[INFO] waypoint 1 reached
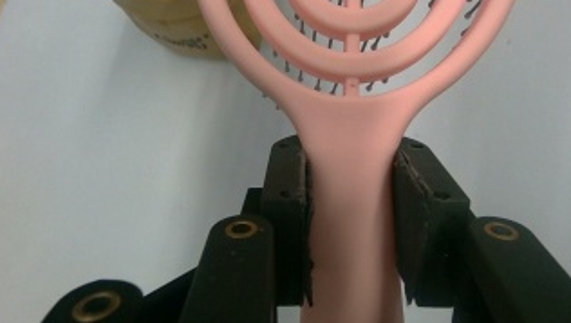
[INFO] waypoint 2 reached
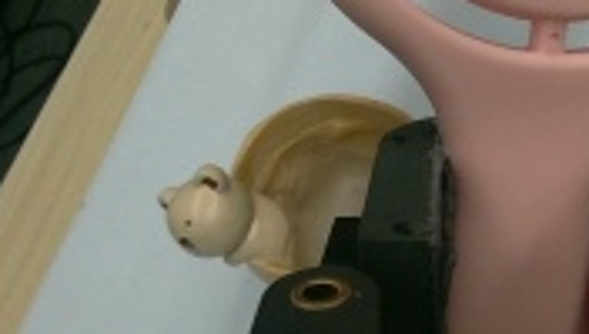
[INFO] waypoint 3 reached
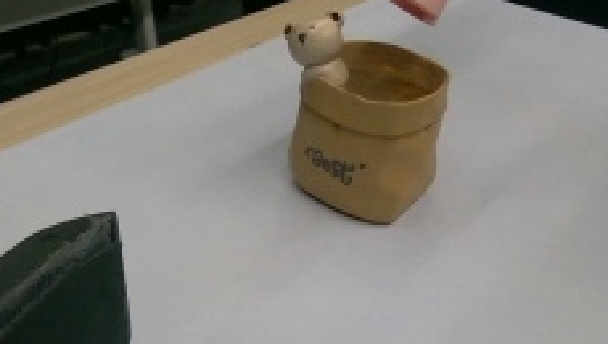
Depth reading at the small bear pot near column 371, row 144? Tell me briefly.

Depth: 288 mm.

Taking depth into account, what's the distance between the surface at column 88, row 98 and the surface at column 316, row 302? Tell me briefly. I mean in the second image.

About 441 mm, straight-line.

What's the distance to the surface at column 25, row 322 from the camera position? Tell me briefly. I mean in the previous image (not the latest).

About 400 mm from the camera.

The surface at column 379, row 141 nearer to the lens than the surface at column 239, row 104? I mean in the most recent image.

yes

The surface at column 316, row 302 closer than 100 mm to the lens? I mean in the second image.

yes

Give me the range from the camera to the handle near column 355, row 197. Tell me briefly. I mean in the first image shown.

Roughly 77 mm from the viewpoint.

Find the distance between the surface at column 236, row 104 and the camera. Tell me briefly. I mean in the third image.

432 mm.

